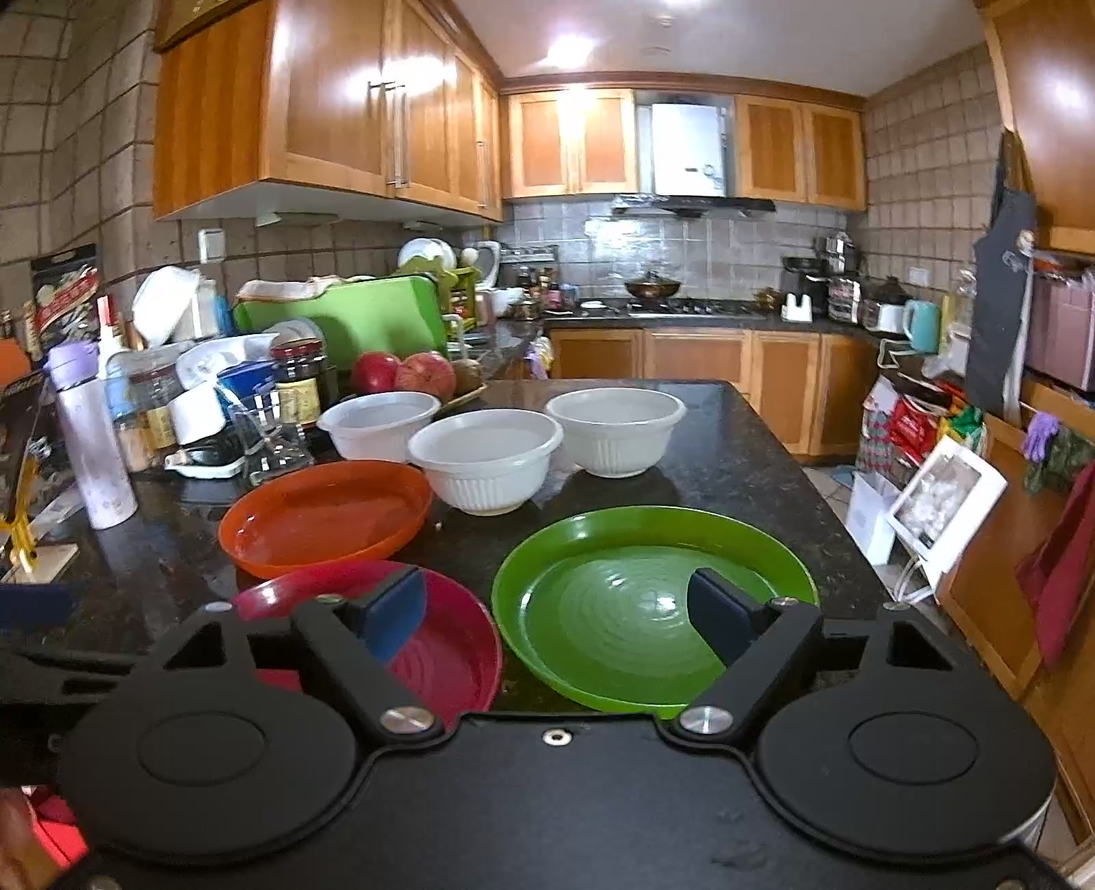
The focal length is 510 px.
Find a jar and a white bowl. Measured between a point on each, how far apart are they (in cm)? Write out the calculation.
Jar: pixel (298, 359), depth: about 52.4 cm
White bowl: pixel (473, 480), depth: about 37.1 cm
Gap in the image plane: about 26.6 cm
Depth gap = 52.4 - 37.1 = 15.3 cm
Total distance = sqrt(gap in the image plane^2 + depth gap^2) = sqrt(26.6^2 + 15.3^2) = 30.7 cm
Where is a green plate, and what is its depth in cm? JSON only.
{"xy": [590, 600], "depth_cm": 30.5}
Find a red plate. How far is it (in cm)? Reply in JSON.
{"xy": [450, 663], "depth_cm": 25.2}
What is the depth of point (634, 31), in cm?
178.4
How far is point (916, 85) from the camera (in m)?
1.567
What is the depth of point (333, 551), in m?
0.358
